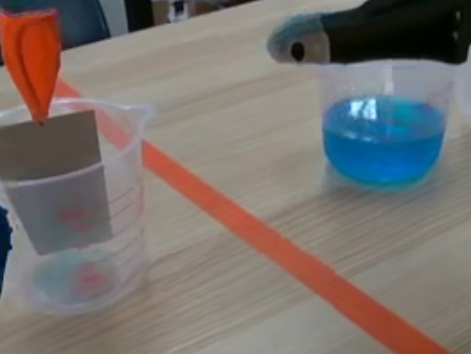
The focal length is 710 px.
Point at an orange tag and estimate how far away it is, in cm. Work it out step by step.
Position in the image: (29, 36)
Edges: (5, 67), (57, 65)
Size in the image = √((57 − 5)² + (67 − 65)²) = 52 px
Actual size ≈ 1.6 cm
Distance = focal length × actual size / size in the image = 710 × 1.6 / 52 = 21.8 cm
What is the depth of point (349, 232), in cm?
41.2
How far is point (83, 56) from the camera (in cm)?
71.5
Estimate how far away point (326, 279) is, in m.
0.374
